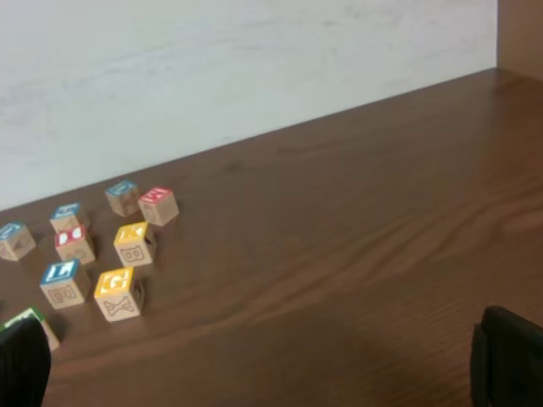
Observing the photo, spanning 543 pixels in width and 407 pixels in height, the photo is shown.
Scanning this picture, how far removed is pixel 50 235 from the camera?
49.3cm

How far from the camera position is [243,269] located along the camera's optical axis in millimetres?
381

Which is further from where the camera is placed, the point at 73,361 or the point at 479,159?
the point at 479,159

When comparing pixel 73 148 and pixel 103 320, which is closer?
pixel 103 320

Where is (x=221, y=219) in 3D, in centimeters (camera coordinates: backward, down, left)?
(-45.7, 1.8, 5.5)

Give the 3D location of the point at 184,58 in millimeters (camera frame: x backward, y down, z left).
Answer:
(-554, -193, 115)

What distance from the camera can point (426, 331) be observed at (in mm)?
292

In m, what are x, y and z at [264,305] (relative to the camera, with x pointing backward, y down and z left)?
(-0.339, 0.082, 0.006)

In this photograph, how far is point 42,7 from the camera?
0.483m

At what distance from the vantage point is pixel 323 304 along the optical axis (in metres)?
0.330

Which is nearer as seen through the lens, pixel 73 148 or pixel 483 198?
pixel 483 198

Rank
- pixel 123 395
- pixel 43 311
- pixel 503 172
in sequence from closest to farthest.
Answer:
pixel 123 395 → pixel 43 311 → pixel 503 172

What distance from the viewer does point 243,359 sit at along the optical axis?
298 mm

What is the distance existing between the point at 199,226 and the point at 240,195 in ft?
0.225

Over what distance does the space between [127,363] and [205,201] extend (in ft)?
0.730

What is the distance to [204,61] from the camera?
1.848 ft

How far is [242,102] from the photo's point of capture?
23.79 inches

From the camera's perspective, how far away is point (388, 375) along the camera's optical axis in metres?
0.270

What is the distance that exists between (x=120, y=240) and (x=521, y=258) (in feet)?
1.126

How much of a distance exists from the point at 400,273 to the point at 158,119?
0.393 m

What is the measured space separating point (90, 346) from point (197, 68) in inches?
14.92

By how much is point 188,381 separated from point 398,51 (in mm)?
548

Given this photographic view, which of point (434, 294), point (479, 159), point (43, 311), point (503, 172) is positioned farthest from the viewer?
point (479, 159)
